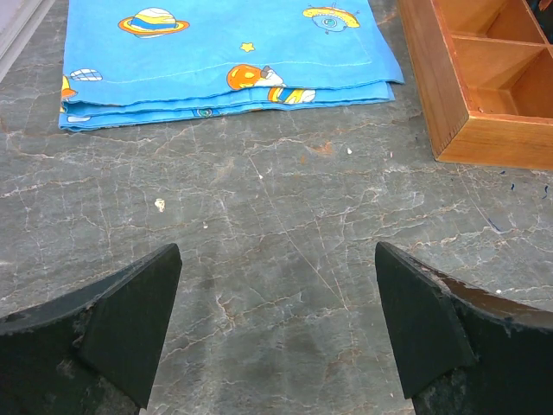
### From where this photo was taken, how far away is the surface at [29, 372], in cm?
About 6.1 centimetres.

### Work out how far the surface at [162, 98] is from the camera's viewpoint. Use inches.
About 10.2 inches.

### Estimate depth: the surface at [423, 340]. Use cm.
About 9.9 centimetres.

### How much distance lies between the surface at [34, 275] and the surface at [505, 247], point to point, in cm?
About 30.1 centimetres.

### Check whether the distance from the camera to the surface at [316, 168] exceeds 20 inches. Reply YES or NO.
NO.

